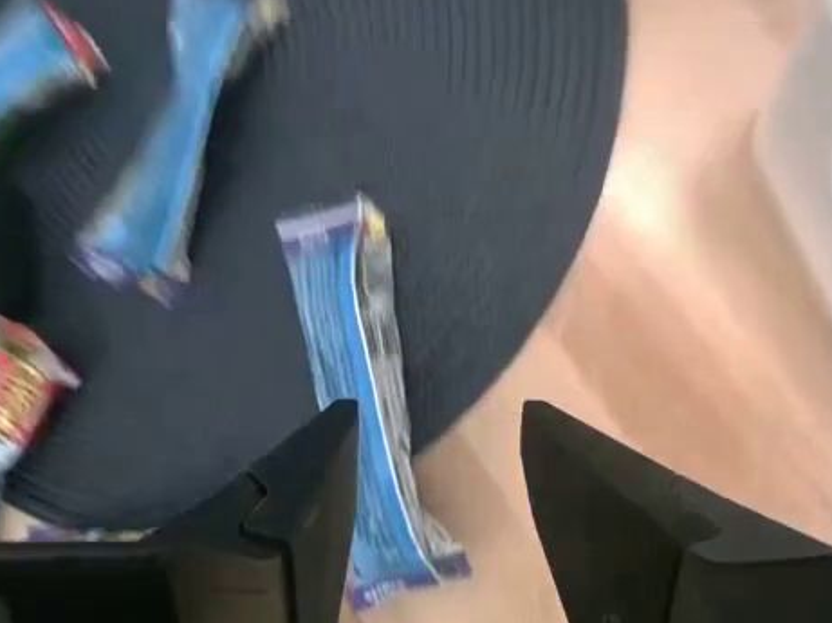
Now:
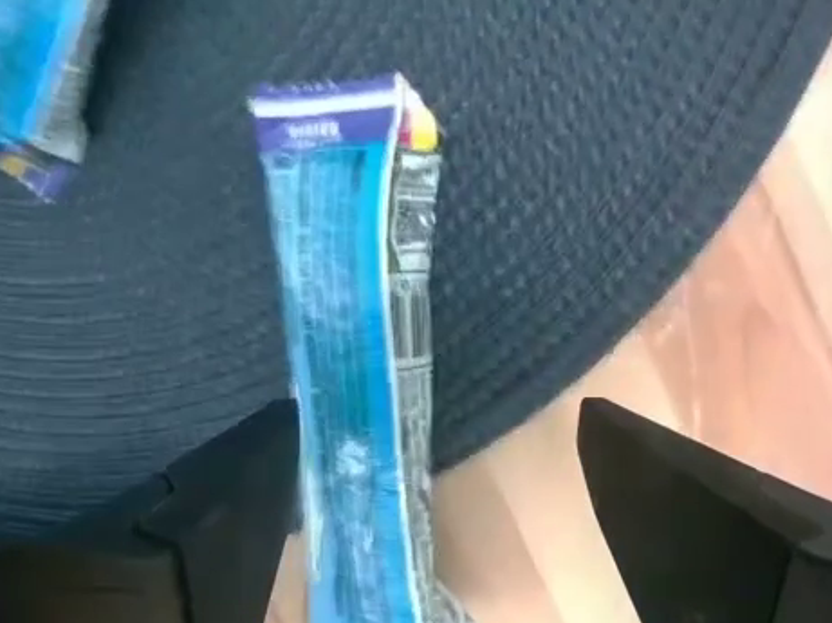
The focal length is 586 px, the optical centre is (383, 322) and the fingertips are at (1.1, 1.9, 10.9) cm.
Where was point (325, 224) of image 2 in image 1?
[322, 292]
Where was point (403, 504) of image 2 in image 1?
[389, 450]
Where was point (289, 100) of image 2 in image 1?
[297, 219]
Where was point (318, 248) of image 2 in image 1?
[322, 305]
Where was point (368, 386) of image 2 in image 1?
[358, 385]
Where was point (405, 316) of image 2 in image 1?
[377, 335]
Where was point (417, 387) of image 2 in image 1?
[392, 378]
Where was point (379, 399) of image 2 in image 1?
[365, 393]
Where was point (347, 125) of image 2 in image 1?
[330, 228]
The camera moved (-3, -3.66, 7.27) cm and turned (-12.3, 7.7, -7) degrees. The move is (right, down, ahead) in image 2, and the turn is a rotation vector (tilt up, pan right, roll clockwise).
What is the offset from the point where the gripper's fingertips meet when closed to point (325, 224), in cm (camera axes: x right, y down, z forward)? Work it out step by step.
Match in image 1: (322, 292)
Lens distortion: small
With the camera's turn undone = (322, 292) rotated by (12.3, -7.7, 7) degrees = (249, 147)
Shift in y = 147 − 224 = -77 px
Pixels from centre = 147 − 322 = -175 px
Depth = (focal length × move down − pixels from centre × move ahead) ÷ shift = (586 × (-3.66) − (-175) × 7.27) ÷ (-77) = (-2144.76 − (-1272.25)) ÷ (-77) = -872.51 ÷ (-77) = 11.3 cm
Right of the camera = (x − centre x) × depth ÷ focal length = (325 − 383) × 11.3 ÷ 586 = -1.1 cm
Down from the camera = (y − centre y) × depth ÷ focal length = (224 − 322) × 11.3 ÷ 586 = -1.9 cm
From the fingertips = (right, down, depth) − fingertips = (-1.1, -1.9, 11.3) − (1.1, 1.9, 10.9) = (-2.2, -3.8, 0.4) cm
Between the fingers? no
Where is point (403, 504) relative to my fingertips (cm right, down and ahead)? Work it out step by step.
Match in image 1: (389, 450)
Lens distortion: small
With the camera's turn undone = (389, 450) rotated by (12.3, -7.7, 7) degrees = (303, 318)
Shift in y = 318 − 504 = -186 px
Pixels from centre = 318 − 322 = -4 px
Depth = (focal length × move down − pixels from centre × move ahead) ÷ shift = (586 × (-3.66) − (-4) × 7.27) ÷ (-186) = (-2144.76 − (-29.08)) ÷ (-186) = -2115.68 ÷ (-186) = 11.4 cm
Right of the camera = (x − centre x) × depth ÷ focal length = (403 − 383) × 11.4 ÷ 586 = 0.4 cm
Down from the camera = (y − centre y) × depth ÷ focal length = (504 − 322) × 11.4 ÷ 586 = 3.5 cm
From the fingertips = (right, down, depth) − fingertips = (0.4, 3.5, 11.4) − (1.1, 1.9, 10.9) = (-0.7, 1.6, 0.5) cm
Between the fingers? maybe
